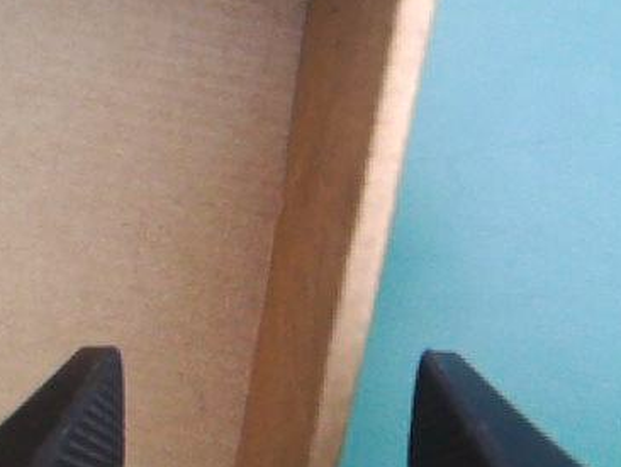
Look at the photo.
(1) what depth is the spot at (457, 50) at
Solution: I'd say 217 millimetres.
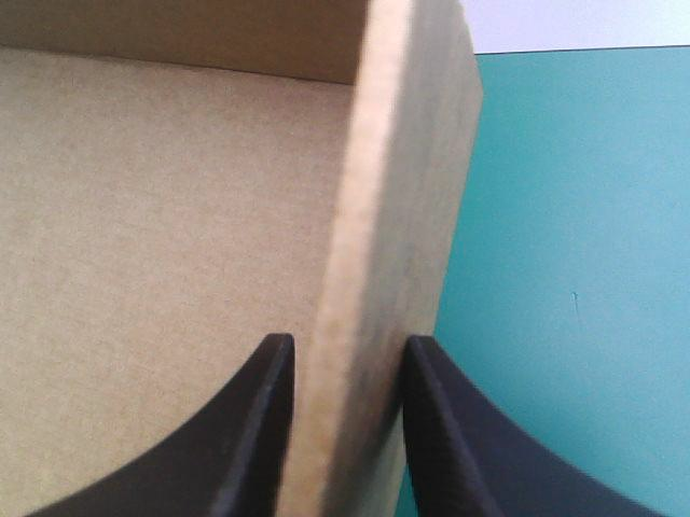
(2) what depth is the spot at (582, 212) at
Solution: I'd say 383 millimetres.
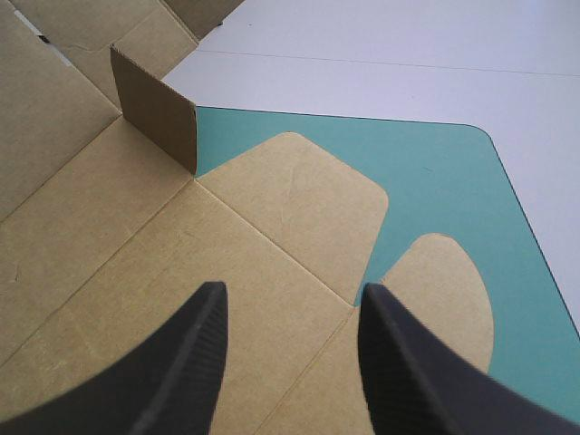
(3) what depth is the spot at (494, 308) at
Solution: I'd say 470 millimetres.
